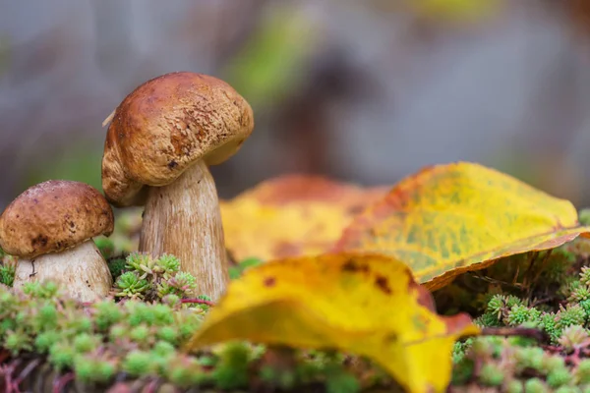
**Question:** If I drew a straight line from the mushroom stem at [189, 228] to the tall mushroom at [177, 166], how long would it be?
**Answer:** 4.4 centimetres

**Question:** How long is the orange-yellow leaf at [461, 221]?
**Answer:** 10.0 centimetres

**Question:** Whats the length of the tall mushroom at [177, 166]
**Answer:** 8.7 centimetres

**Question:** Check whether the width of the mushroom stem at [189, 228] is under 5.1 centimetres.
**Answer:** Yes

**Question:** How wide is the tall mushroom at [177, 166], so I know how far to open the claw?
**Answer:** 5.4 centimetres

